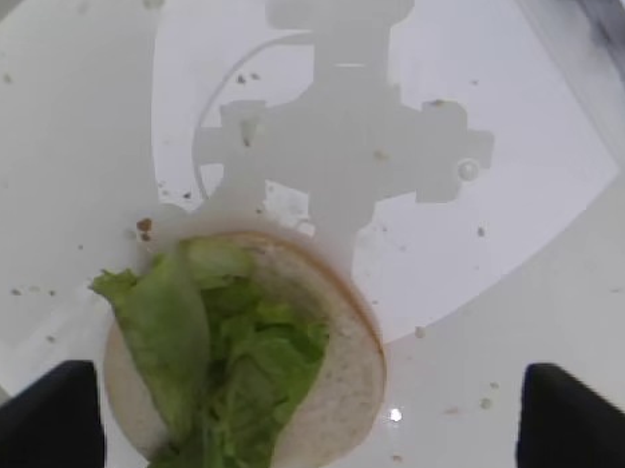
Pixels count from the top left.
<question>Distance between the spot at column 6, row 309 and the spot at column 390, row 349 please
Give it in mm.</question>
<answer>130 mm</answer>
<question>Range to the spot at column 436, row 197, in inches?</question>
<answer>7.9 in</answer>
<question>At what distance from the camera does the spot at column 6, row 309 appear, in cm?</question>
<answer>22.1 cm</answer>
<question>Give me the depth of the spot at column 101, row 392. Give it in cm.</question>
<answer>23.0 cm</answer>
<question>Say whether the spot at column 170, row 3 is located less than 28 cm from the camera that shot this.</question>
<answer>yes</answer>
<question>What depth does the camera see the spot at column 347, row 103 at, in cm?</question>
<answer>19.3 cm</answer>
